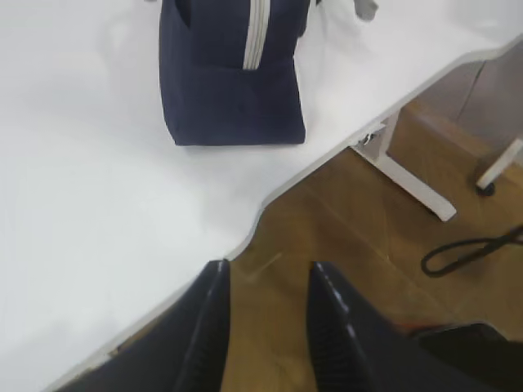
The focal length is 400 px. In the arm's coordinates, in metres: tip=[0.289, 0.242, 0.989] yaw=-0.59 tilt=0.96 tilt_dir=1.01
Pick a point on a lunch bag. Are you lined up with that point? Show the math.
Lunch bag: at (232, 90)
Going straight down, the gripper lands at: (274, 389)
Offset right in the image ≈ -0.039 m
Offset up in the image ≈ 0.253 m
Image right, in the arm's axes = (cos(yaw), sin(yaw)) = (cos(-0.59), sin(-0.59)) = (0.831, -0.556)
Image up, in the arm's axes = (-sin(yaw), cos(yaw)) = (0.556, 0.831)
Move = offset right · image right + offset up · image up = -0.039 · (0.831, -0.556) + 0.253 · (0.556, 0.831) = (0.108, 0.232) m
New position = tip + move = (0.289, 0.242) + (0.108, 0.232) = (0.397, 0.474) m
Distance to move = √(0.108² + 0.232²) = 0.256 m
Lined up (within 0.02 m)? 0.256 ≥ 0.02, so no
